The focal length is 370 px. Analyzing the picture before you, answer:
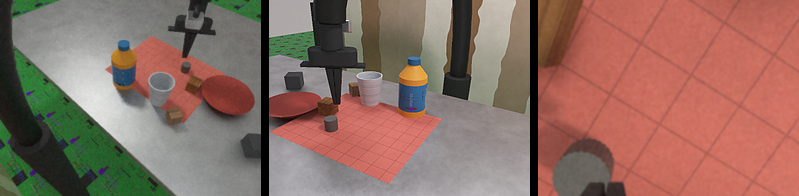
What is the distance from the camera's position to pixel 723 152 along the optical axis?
0.202 meters

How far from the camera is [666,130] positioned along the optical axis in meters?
0.198

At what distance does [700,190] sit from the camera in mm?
204

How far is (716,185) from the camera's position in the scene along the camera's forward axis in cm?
20.4

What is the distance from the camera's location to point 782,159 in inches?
8.07

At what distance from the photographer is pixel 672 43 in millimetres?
193

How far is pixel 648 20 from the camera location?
190 millimetres

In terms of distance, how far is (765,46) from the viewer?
0.196 meters
